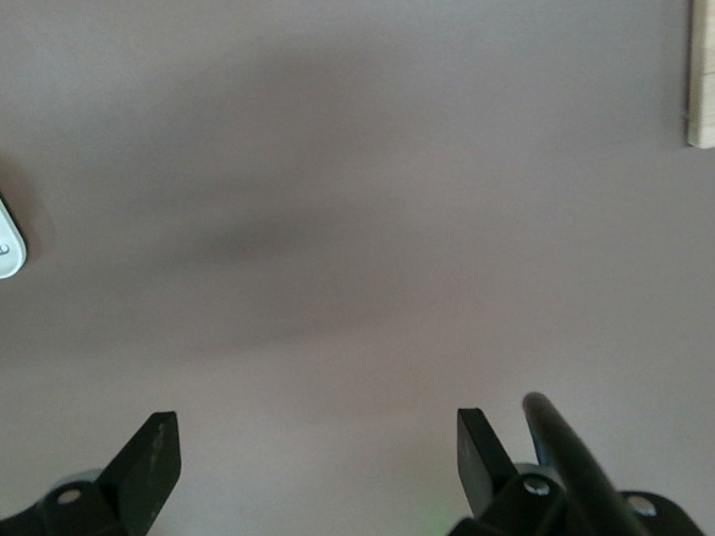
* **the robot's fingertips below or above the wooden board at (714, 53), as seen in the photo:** below
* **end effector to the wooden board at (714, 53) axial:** 17.7 cm
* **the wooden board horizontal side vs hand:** right
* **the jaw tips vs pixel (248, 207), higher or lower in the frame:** lower
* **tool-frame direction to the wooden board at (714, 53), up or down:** up
